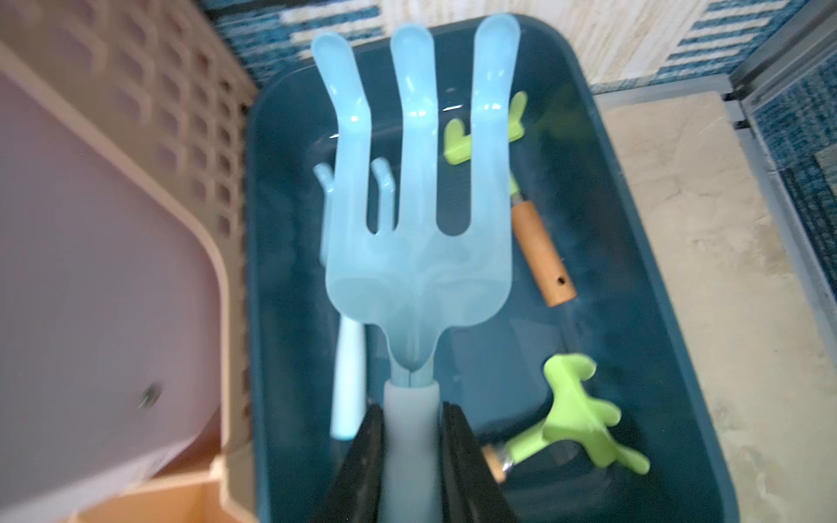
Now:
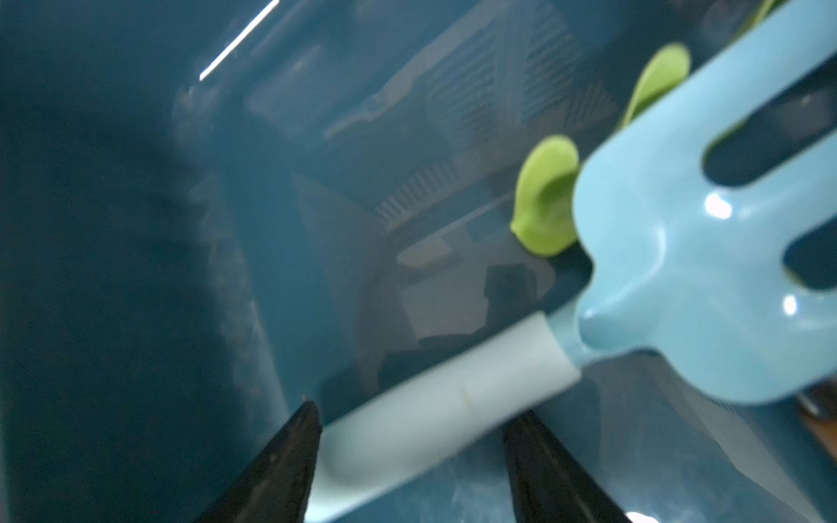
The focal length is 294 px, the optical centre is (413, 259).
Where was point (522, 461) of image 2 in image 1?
on the gripper
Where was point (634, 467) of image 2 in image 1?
[480, 373]
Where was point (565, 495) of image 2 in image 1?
on the gripper
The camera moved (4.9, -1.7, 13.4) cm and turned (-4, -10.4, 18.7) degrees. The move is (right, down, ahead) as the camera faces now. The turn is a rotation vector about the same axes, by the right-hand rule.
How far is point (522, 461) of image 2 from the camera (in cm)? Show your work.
In image 1: it moves with the camera, so can't triangulate
Depth: about 8.5 cm
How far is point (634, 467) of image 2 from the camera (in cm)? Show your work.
In image 1: (480, 373)
Lens distortion: small, but non-square pixels can throw off triangulation
Depth: about 8.6 cm
